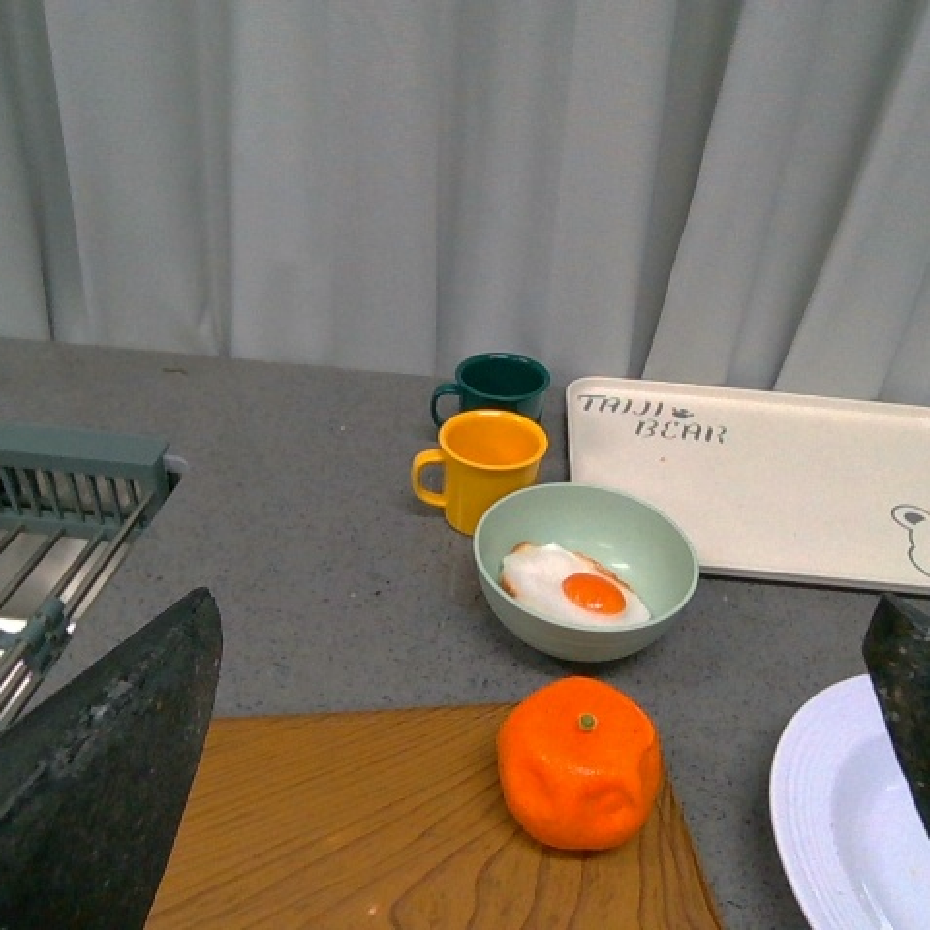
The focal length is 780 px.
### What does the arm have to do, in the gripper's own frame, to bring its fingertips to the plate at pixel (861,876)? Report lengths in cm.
17.0 cm right; 26.6 cm down; 13.2 cm forward

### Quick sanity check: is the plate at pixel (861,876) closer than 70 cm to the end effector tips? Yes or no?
yes

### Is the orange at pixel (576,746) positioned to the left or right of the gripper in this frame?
right

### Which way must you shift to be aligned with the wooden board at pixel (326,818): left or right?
left

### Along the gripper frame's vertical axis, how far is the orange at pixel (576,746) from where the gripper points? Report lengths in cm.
20.0 cm down

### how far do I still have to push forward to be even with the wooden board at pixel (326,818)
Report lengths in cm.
15.3 cm

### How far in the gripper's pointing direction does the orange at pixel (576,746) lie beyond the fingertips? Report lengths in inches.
5.9 in

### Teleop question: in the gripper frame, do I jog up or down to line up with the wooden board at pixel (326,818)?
down

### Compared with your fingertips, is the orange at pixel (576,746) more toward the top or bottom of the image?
bottom

